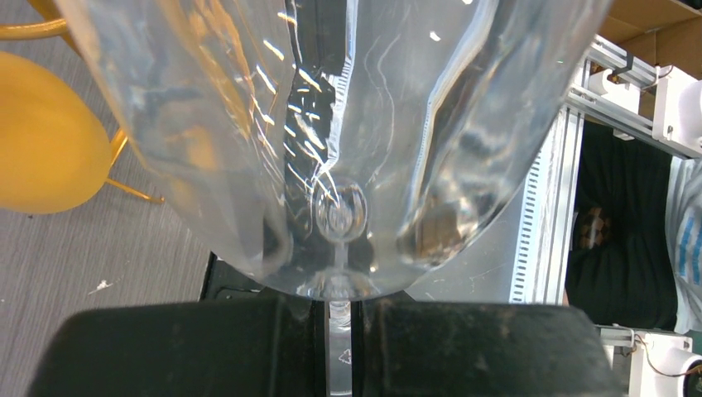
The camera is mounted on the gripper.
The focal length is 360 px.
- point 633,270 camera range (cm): 79.2
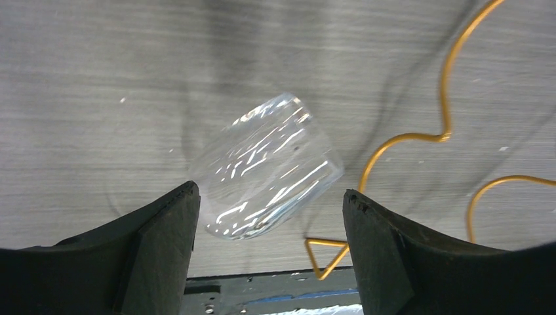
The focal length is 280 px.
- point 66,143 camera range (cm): 18.2
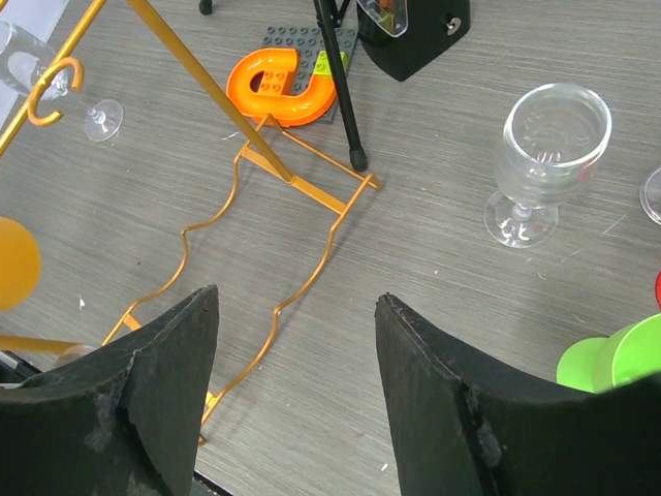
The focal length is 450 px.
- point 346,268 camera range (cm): 48.6
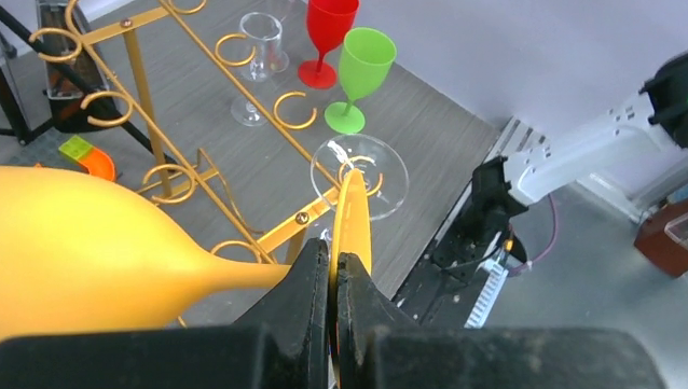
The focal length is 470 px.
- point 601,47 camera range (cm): 77.5
